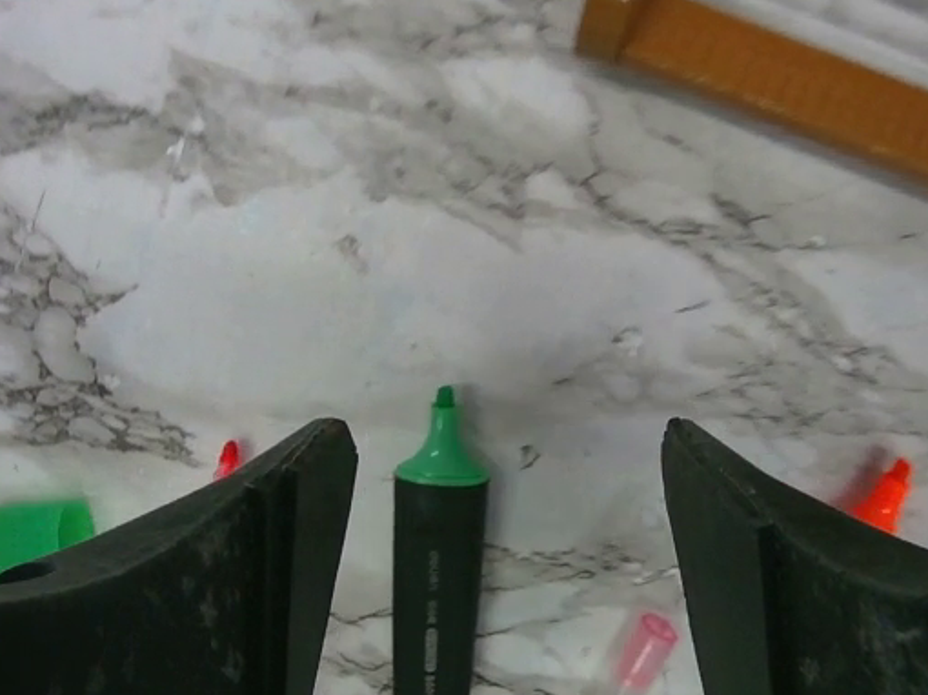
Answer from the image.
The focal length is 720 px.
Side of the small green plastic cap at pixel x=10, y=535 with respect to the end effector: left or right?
Left.
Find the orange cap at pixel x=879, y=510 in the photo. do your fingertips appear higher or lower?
Higher.
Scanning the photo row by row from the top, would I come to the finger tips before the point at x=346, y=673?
Yes.
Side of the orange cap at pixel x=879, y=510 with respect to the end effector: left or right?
Right.
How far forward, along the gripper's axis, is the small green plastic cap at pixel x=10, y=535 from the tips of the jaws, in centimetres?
1.3 centimetres.
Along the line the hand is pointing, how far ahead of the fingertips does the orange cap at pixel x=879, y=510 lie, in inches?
0.4 inches.
